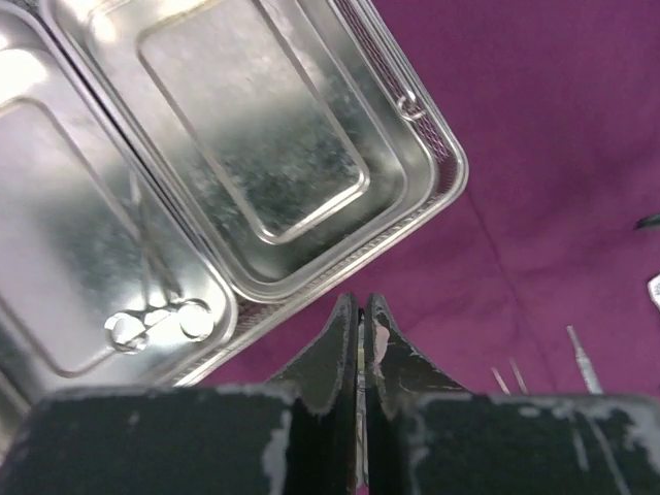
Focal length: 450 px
Operator: How distant is the surface at (x=522, y=176) from the surface at (x=500, y=251)?
Robot: The straight-line distance between the surface at (x=500, y=251) and the surface at (x=522, y=176) is 6.6 cm.
Operator: How distant is the surface at (x=218, y=33) from the surface at (x=252, y=192)?
Robot: The straight-line distance between the surface at (x=252, y=192) and the surface at (x=218, y=33) is 11.6 cm.
Operator: How distant is the surface at (x=521, y=79) from the surface at (x=551, y=239)?
Robot: The straight-line distance between the surface at (x=551, y=239) and the surface at (x=521, y=79) is 13.8 cm.
